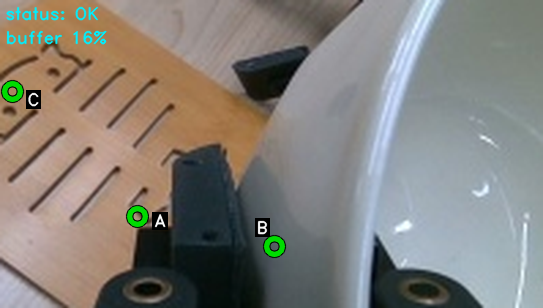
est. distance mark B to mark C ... 0.206 meters
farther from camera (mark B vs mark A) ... mark A
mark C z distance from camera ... 0.252 meters
